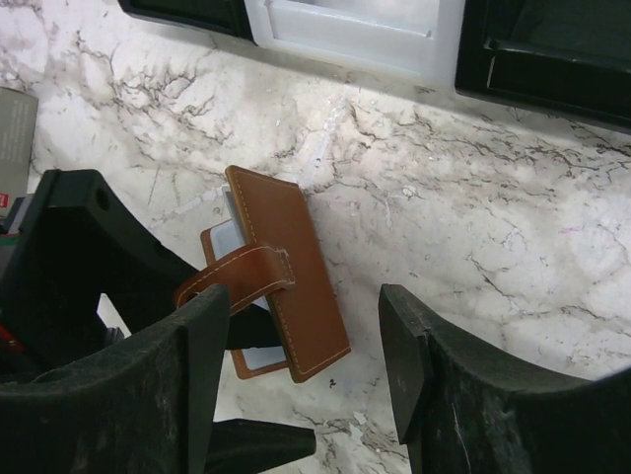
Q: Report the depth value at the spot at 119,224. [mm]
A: roughly 154 millimeters
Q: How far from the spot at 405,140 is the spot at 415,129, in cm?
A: roughly 0.8 centimeters
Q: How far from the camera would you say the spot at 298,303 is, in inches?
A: roughly 8.3 inches
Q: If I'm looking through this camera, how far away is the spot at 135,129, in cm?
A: roughly 33.9 centimeters
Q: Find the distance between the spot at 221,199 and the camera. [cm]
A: roughly 29.9 centimeters
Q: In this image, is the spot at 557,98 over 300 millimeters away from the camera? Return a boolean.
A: false
